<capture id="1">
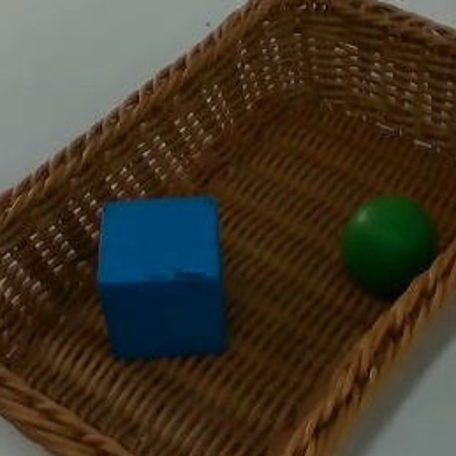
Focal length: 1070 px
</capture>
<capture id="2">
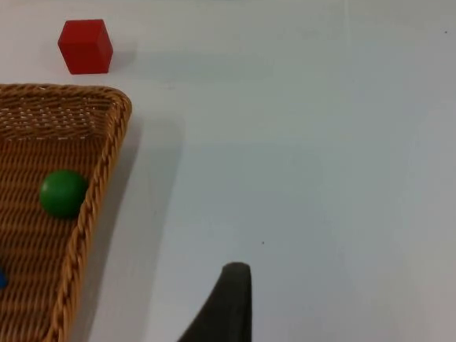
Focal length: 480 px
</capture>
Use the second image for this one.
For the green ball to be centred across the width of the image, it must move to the right.
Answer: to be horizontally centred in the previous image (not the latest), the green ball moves left.
